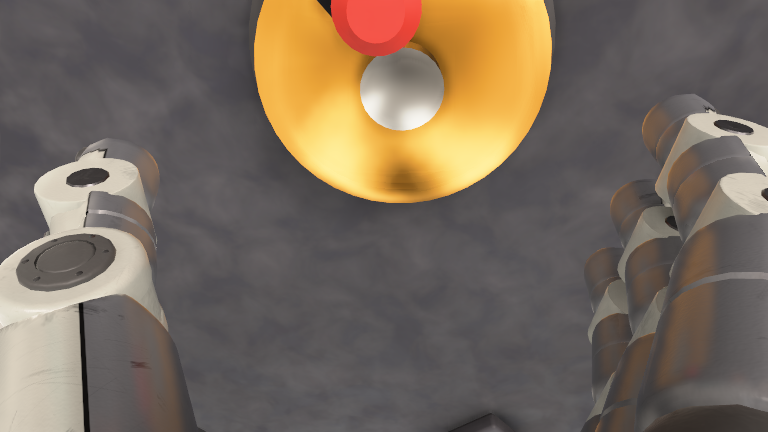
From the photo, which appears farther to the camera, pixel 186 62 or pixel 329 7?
pixel 186 62

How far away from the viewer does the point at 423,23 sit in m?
0.229

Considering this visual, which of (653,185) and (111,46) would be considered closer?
(653,185)

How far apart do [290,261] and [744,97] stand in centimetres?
35.3

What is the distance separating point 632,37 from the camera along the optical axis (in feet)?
0.918

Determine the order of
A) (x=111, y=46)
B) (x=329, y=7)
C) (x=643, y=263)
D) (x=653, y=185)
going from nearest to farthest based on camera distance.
(x=643, y=263) < (x=653, y=185) < (x=329, y=7) < (x=111, y=46)

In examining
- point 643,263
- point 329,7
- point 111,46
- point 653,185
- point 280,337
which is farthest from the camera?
point 280,337

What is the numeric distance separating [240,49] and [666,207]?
0.840 feet

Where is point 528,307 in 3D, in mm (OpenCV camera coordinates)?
(133, 84, 412)

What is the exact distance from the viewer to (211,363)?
1.527 feet

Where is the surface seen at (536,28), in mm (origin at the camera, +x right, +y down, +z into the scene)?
(79, -97, 232)

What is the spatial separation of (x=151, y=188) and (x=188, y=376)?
40.1 cm

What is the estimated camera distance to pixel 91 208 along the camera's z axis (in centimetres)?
11.3

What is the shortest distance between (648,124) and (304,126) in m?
0.179

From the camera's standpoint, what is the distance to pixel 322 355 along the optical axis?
1.492ft

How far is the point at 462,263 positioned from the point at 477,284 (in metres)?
0.028

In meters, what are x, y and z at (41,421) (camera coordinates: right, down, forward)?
(-0.050, 0.030, 0.066)

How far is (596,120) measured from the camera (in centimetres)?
31.0

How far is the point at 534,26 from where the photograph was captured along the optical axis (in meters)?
0.231

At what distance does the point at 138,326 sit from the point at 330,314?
343mm

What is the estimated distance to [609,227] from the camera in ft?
1.182

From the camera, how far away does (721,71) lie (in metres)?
0.290

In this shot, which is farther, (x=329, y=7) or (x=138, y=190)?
(x=329, y=7)
